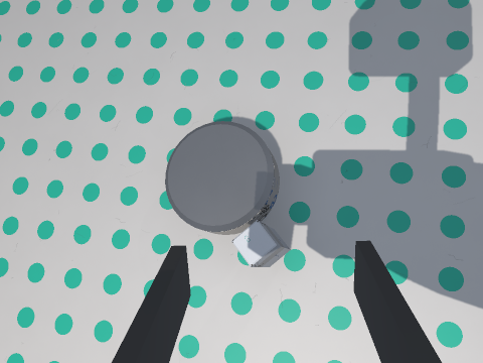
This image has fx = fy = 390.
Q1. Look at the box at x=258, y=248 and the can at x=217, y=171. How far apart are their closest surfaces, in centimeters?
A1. 1.1 cm

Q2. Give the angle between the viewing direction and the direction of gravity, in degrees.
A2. 19 degrees

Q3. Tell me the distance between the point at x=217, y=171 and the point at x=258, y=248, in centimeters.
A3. 7.5 cm

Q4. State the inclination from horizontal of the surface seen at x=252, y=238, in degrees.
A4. 0 degrees

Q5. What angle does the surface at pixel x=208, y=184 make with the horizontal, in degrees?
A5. 0 degrees

